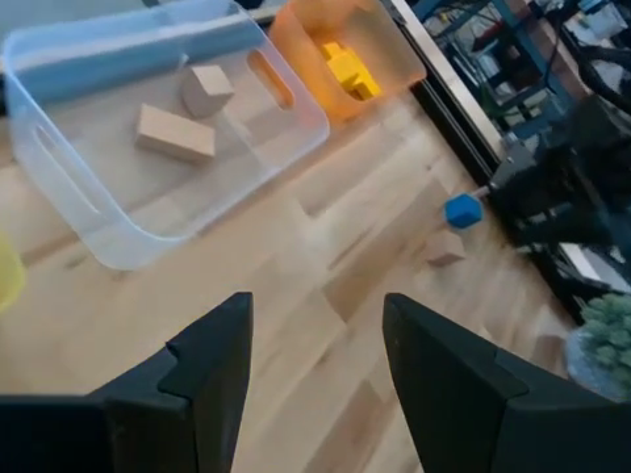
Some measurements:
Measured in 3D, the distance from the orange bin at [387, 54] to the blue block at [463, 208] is 21.4 centimeters.
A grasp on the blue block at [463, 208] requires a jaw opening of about 4.3 centimeters.
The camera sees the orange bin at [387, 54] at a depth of 53.0 centimeters.
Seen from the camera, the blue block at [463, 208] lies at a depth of 52.3 centimeters.
